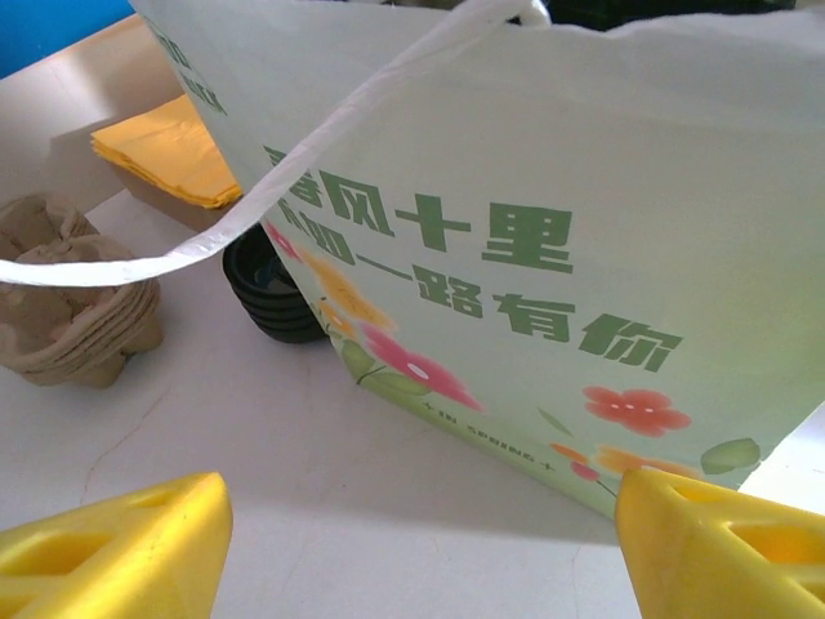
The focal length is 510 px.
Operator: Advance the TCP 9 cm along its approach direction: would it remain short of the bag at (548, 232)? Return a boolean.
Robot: False
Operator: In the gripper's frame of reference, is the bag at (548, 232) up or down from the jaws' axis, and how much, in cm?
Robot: It's 3.9 cm up in the gripper's frame.
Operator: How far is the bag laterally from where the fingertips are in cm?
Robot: Something like 2.8 cm to the right.
